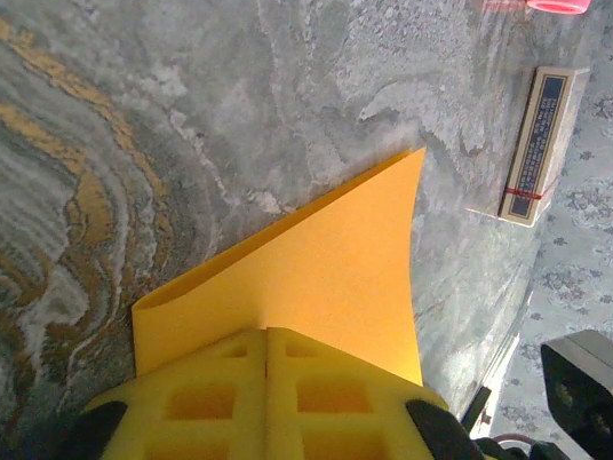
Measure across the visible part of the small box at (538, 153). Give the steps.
Real size ≈ 8.8 cm
Edge pixels: (518, 223), (564, 68)
Apparent size = √((564 - 518)² + (223 - 68)²) = 162 px
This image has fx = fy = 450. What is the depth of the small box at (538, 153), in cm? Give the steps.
Distance = focal length · real size / apparent size = 450 · 8.8 / 162 = 24.4 cm
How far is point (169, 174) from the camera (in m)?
0.07
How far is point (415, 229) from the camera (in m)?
0.16
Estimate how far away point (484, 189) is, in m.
0.22
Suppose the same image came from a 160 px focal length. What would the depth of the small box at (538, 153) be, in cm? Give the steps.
Distance = focal length · real size / apparent size = 160 · 8.8 / 162 = 8.7 cm
